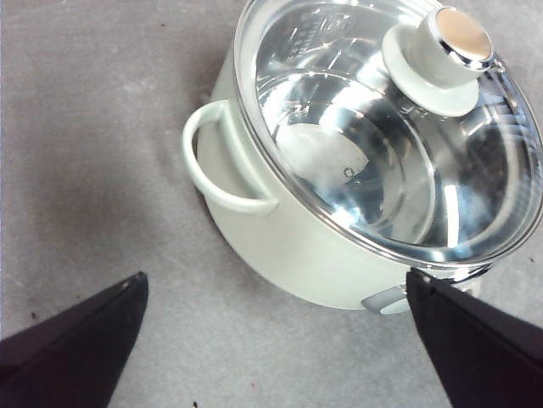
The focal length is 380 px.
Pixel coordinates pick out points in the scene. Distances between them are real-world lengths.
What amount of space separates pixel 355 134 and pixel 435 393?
9.68 inches

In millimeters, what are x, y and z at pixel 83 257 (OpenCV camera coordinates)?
(-144, 39, 286)

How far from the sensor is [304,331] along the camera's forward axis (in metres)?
0.319

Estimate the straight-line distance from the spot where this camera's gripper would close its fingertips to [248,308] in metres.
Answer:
0.189

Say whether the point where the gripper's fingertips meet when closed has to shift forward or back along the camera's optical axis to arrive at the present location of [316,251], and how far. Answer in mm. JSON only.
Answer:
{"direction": "forward", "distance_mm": 98}

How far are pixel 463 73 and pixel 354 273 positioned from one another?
129 millimetres

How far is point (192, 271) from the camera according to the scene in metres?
0.309

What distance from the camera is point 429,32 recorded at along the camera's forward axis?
0.212 meters

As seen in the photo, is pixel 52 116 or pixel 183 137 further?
pixel 52 116

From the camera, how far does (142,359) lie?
272mm

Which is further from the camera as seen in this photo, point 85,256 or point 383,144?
point 383,144

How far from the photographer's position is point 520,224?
256 mm

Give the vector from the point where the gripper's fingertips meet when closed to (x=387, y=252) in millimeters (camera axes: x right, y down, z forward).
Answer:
(61, 0, 82)

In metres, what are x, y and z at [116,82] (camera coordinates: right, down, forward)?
(-0.149, -0.113, 0.357)

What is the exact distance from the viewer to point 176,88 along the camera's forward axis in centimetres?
37.5

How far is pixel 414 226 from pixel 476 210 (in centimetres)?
5.8

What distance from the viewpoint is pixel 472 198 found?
311 mm

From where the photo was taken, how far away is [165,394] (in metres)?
0.268

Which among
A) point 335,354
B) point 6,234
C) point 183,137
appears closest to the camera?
point 183,137

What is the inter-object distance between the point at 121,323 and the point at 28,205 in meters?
0.229

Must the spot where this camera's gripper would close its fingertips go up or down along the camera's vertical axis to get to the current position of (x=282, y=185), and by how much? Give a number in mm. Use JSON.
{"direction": "up", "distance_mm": 37}

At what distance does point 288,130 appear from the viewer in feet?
1.189

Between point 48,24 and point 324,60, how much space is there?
0.258 meters

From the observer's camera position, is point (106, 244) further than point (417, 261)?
Yes

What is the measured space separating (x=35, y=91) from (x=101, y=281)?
17.6 cm

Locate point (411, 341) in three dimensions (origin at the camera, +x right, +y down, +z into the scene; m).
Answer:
(0.120, 0.123, 0.348)

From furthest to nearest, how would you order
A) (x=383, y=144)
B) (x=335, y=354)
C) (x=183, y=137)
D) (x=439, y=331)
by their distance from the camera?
(x=383, y=144)
(x=335, y=354)
(x=183, y=137)
(x=439, y=331)
